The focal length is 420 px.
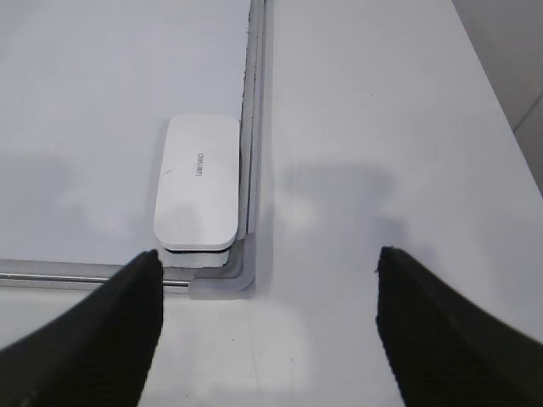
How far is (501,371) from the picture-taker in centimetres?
6.5

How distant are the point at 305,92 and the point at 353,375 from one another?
0.280 meters

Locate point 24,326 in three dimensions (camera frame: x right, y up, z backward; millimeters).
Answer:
(-168, -93, -282)

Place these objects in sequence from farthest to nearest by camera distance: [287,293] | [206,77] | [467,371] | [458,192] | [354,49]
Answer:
[354,49]
[206,77]
[458,192]
[287,293]
[467,371]

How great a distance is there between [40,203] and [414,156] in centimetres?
33.2

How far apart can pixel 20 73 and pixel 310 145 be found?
299 mm

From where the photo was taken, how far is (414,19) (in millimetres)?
544

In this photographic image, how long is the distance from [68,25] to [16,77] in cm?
9.7

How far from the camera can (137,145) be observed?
378 mm

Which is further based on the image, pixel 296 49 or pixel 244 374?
pixel 296 49

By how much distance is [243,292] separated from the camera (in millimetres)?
302

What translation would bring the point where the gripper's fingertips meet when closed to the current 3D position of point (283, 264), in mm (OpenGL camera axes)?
(9, -35, -204)

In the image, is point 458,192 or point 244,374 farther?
point 458,192

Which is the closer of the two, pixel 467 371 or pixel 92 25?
pixel 467 371

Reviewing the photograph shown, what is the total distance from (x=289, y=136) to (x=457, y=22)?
0.313 m

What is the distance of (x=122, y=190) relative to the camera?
1.143ft

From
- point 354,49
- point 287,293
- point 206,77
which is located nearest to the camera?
point 287,293

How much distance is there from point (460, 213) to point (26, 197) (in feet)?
1.193

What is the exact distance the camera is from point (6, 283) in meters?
0.292

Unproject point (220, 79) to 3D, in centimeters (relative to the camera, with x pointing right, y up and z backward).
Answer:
(-5.6, 11.4, -43.9)

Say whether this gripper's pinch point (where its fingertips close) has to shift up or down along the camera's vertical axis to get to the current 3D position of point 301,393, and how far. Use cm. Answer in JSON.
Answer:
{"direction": "down", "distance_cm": 10.8}

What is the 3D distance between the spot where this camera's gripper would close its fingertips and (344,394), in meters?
0.194

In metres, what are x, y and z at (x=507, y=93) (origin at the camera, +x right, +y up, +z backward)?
(0.340, 0.137, -0.610)

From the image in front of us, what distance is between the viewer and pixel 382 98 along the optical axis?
448mm

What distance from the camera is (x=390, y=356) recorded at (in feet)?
0.366

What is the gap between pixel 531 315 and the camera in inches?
12.45

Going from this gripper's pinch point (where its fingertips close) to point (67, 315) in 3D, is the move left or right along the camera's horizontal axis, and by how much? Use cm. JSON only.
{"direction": "left", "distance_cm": 4.0}
